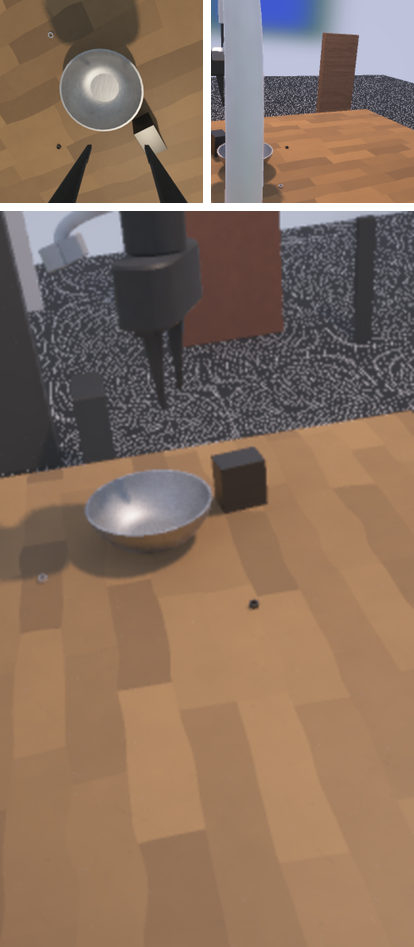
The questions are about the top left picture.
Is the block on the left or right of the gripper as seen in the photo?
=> right
